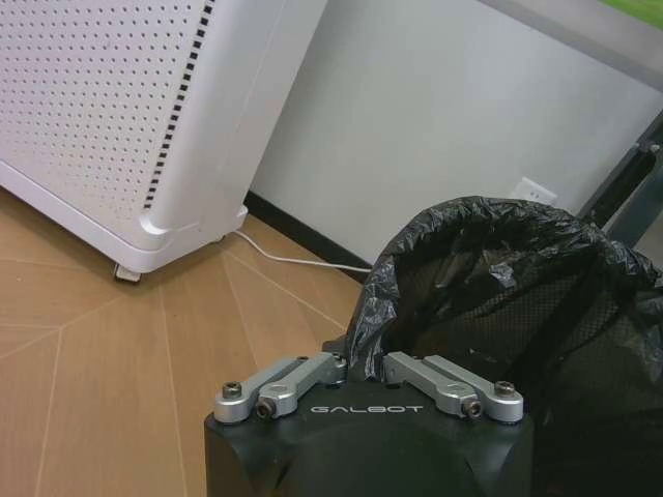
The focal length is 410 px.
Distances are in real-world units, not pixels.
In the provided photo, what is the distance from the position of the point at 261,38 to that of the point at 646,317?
553 millimetres

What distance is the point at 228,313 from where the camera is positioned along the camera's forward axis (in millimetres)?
754

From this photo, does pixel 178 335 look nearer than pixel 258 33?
No

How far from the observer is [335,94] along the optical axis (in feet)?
3.204

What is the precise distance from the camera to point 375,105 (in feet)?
3.135

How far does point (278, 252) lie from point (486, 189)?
51.9cm

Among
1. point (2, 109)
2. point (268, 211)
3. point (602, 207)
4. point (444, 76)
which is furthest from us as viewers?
point (268, 211)

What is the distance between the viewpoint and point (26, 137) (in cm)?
61.5

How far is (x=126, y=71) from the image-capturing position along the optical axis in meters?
0.531

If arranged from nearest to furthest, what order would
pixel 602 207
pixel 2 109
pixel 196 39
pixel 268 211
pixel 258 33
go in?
pixel 196 39 < pixel 258 33 < pixel 2 109 < pixel 602 207 < pixel 268 211

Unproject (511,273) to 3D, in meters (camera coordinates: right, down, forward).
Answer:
(0.112, 0.012, 0.257)

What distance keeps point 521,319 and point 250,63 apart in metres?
0.505

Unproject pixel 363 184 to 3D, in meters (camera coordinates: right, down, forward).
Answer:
(0.074, -0.175, 1.020)

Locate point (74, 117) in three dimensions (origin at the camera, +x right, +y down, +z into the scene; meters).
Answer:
(-0.371, -0.197, 0.578)

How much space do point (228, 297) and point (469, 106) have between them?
2.164ft

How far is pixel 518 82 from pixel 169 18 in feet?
2.284

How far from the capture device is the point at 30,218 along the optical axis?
715 millimetres

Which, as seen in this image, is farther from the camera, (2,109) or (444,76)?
(444,76)

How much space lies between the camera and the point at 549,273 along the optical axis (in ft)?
0.828

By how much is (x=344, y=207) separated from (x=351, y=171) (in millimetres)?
94

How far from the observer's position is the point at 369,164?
3.285 feet

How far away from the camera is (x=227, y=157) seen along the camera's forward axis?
67.6 centimetres

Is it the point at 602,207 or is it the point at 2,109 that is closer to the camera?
the point at 2,109
